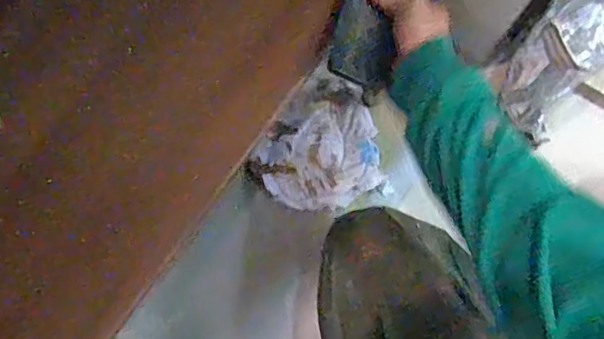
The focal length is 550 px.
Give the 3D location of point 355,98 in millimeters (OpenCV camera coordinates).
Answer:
(70, -93, 729)

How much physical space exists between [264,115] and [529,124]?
0.343 m

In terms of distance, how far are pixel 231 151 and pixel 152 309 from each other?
224mm

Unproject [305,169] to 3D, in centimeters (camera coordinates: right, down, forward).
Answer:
(0.5, 0.1, 72.7)

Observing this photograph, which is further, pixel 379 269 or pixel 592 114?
pixel 592 114

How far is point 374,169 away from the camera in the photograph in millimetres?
723

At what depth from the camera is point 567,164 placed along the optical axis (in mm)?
770

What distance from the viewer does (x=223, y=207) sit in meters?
0.723

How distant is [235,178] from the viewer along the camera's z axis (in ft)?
2.384

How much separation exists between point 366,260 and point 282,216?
0.570ft

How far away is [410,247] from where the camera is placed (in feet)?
1.897

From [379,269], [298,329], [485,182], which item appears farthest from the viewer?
[298,329]

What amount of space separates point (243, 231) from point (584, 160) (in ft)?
1.549

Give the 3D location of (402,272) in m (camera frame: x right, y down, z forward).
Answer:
(0.101, 0.103, 0.553)

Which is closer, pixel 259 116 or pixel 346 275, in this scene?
pixel 346 275

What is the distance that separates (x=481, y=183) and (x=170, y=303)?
0.444m

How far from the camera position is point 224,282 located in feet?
2.318

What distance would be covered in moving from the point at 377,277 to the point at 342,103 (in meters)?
0.263

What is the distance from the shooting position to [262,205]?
0.723 m

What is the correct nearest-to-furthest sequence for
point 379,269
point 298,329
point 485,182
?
point 485,182, point 379,269, point 298,329

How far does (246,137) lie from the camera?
0.730 m

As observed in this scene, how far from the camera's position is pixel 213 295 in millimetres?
704
